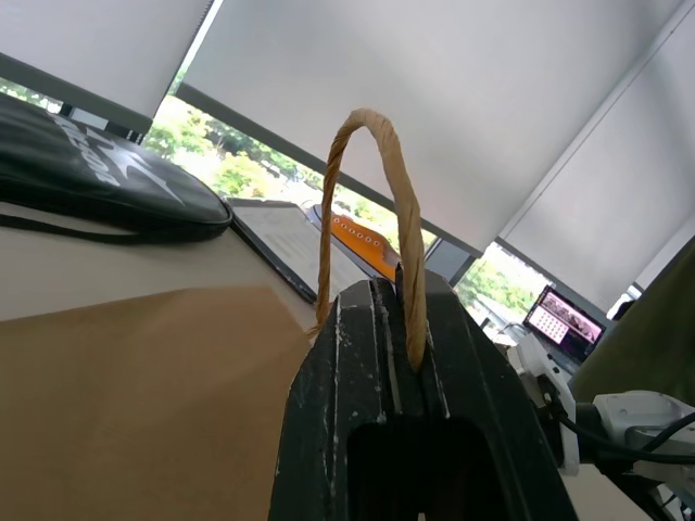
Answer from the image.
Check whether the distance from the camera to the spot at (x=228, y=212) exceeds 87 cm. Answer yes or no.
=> No
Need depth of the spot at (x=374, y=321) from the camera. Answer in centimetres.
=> 6.9 cm or so.
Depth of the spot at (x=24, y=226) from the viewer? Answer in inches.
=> It's roughly 12.7 in from the lens.
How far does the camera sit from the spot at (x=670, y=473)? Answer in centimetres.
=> 33.2 cm, roughly.
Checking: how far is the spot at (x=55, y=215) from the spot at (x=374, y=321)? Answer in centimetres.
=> Looks like 37.8 cm.
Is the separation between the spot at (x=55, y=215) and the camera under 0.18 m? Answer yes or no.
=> No
